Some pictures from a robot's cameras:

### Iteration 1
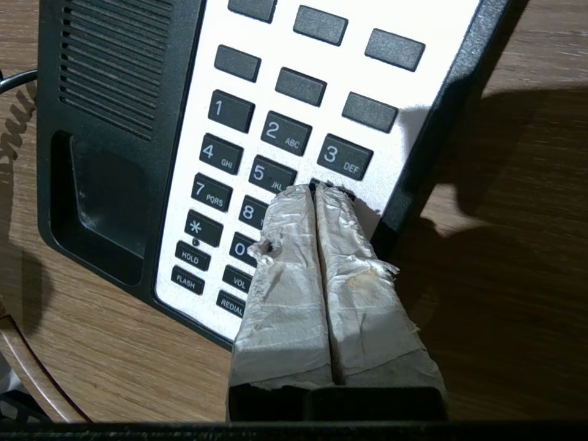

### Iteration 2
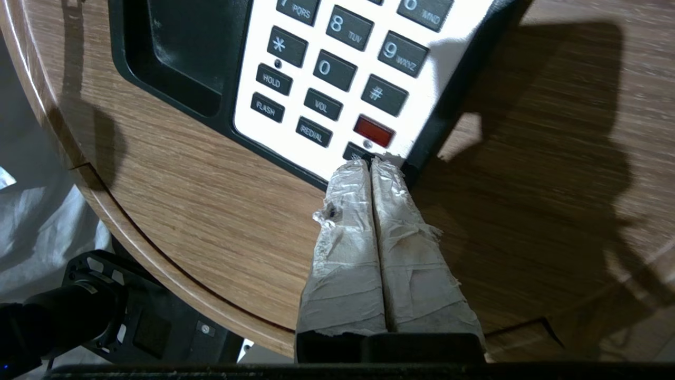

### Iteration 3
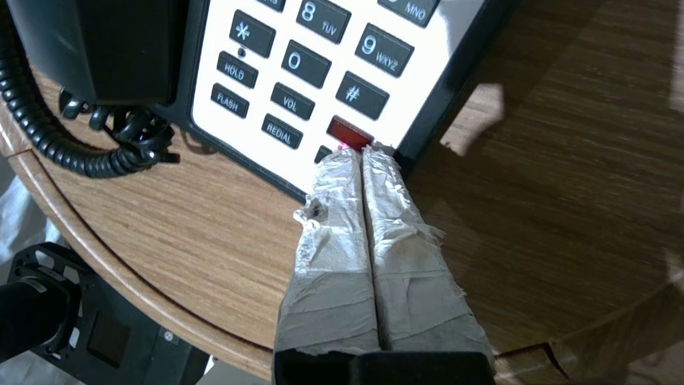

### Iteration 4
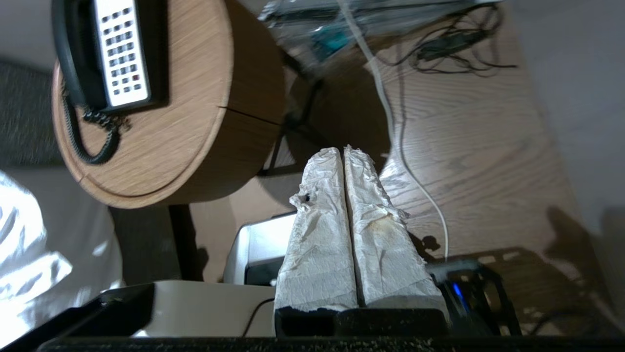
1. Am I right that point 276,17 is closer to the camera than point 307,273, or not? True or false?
false
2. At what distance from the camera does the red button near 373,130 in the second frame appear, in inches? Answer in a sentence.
The range from the camera to the red button near 373,130 in the second frame is 4.8 inches.
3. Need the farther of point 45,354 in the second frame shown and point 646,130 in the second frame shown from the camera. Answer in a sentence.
Of point 45,354 in the second frame shown and point 646,130 in the second frame shown, the one with the larger depth is point 45,354 in the second frame shown.
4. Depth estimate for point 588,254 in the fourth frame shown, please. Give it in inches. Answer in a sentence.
The z-distance from the camera to point 588,254 in the fourth frame shown is 29.7 inches.
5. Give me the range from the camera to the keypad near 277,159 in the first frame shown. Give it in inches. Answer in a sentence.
The z-distance from the camera to the keypad near 277,159 in the first frame shown is 5.1 inches.
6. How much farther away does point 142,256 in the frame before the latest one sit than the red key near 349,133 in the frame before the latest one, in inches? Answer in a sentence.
Point 142,256 in the frame before the latest one sits deeper in the scene than the red key near 349,133 in the frame before the latest one, by 4.0 inches.
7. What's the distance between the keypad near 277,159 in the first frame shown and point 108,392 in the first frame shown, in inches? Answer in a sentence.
In the real scene, the keypad near 277,159 in the first frame shown and point 108,392 in the first frame shown are separated by 7.6 inches, point to point.
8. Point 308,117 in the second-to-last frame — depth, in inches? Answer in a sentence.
The distance between the lens and point 308,117 in the second-to-last frame is 5.0 inches.
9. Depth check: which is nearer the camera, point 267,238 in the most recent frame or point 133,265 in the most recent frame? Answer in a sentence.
For point 267,238 in the most recent frame versus point 133,265 in the most recent frame, closer to the camera is point 267,238 in the most recent frame.
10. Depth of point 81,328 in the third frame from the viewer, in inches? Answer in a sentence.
Point 81,328 in the third frame has a depth from the camera of 19.1 inches.
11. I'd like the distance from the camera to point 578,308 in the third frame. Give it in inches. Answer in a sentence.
In camera coordinates, point 578,308 in the third frame has a depth of 6.4 inches.
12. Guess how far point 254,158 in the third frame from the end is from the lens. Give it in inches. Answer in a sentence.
Along the camera's viewing axis, point 254,158 in the third frame from the end is 7.1 inches out.
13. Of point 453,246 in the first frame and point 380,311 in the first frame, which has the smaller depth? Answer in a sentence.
From the camera's viewpoint, the closer of point 453,246 in the first frame and point 380,311 in the first frame is point 380,311 in the first frame.
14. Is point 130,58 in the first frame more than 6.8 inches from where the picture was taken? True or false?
false
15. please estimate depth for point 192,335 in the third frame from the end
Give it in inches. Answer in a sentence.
The scene depth at point 192,335 in the third frame from the end is 17.9 inches.
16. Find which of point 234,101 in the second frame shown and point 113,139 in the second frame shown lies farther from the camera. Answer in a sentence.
Of point 234,101 in the second frame shown and point 113,139 in the second frame shown, the one sitting further away is point 113,139 in the second frame shown.
